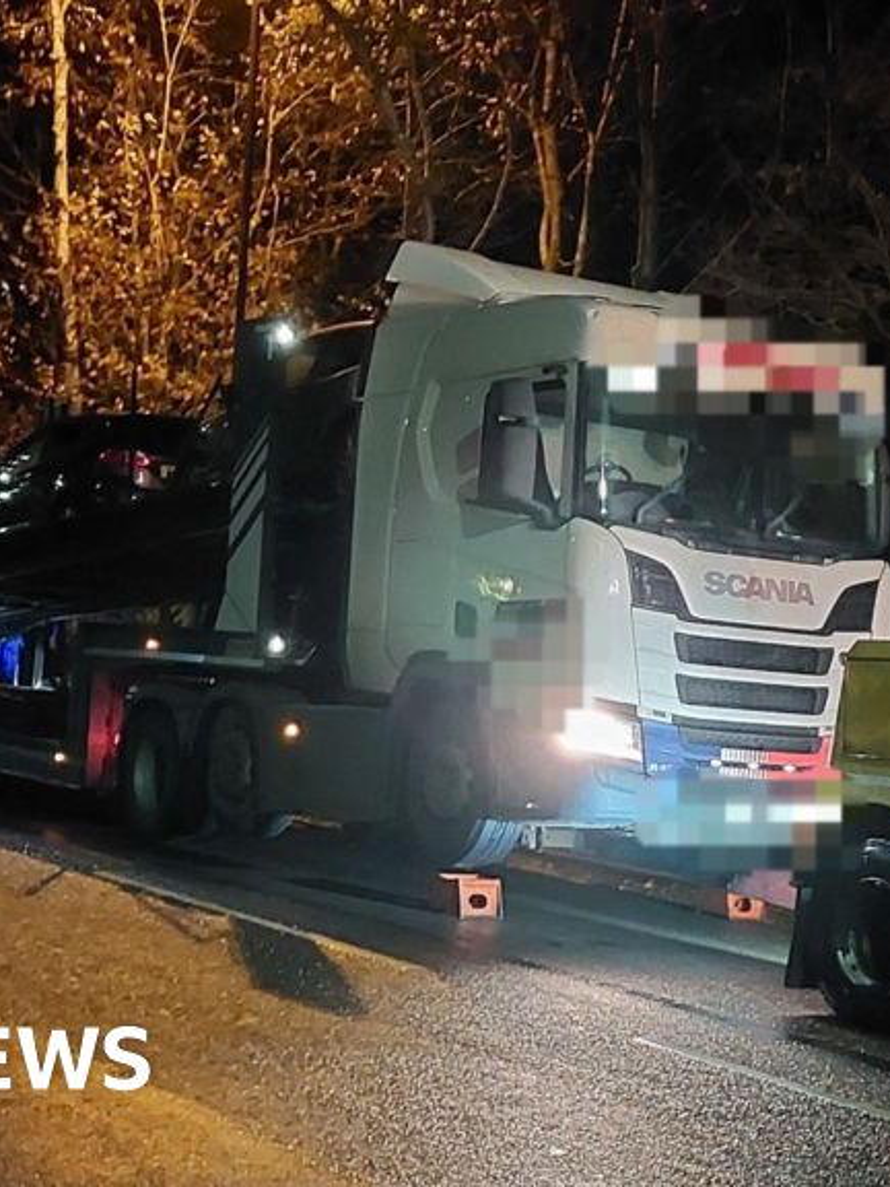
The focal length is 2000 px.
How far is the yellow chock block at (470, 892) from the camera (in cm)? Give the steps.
Opposite edges: (437, 879), (502, 879)
Actual size ≈ 36.1 cm
Apparent size = 502 - 437 = 65 px
Distance from the camera = focal length * actual size / apparent size = 2000 * 36.1 / 65 = 1110.8 cm
